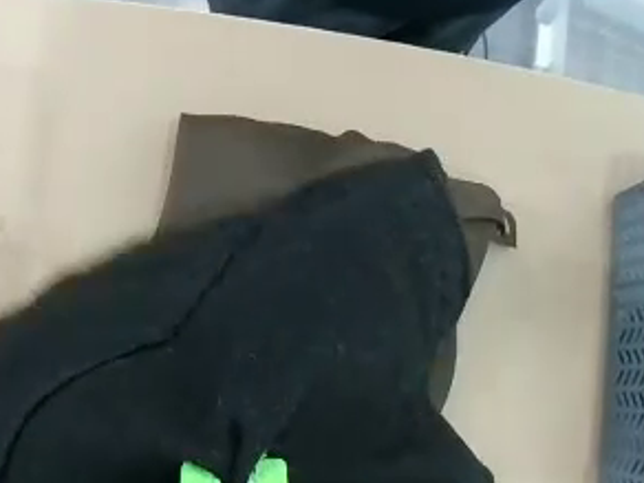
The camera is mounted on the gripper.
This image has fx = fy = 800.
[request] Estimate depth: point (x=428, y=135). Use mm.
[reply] 644 mm.
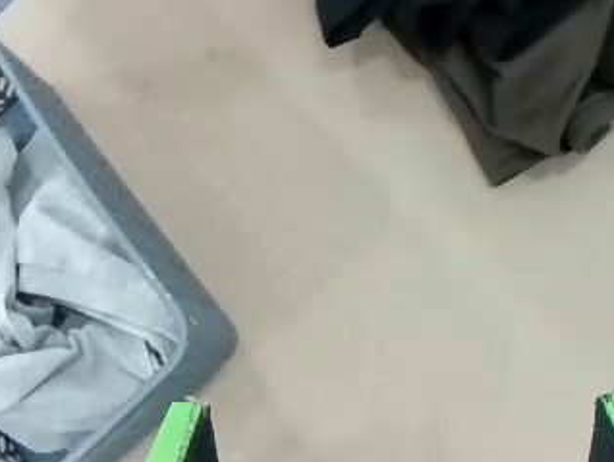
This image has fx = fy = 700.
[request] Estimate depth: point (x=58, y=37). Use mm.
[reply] 562 mm.
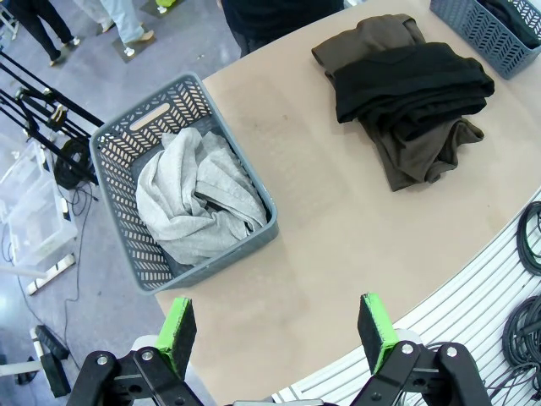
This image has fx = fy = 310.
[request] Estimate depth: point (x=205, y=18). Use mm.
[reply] 1867 mm.
